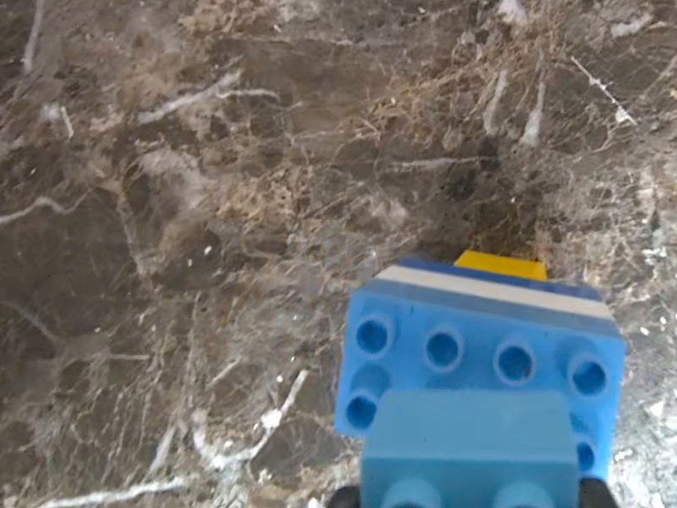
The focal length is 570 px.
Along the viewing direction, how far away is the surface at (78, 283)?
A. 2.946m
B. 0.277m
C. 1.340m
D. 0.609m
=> B
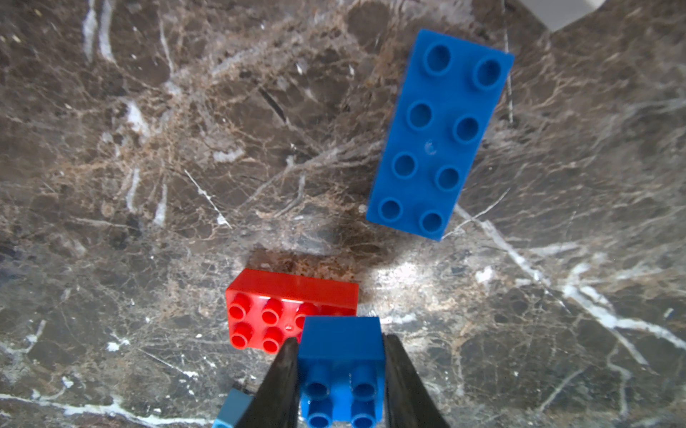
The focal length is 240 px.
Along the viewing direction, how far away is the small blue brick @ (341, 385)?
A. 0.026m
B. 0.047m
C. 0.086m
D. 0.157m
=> C
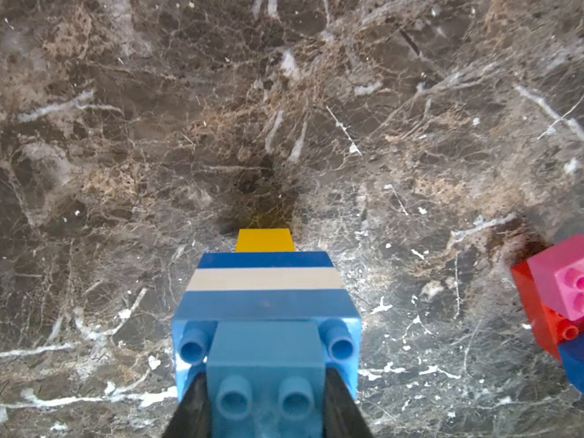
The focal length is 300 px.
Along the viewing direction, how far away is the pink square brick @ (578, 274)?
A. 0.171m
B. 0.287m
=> A
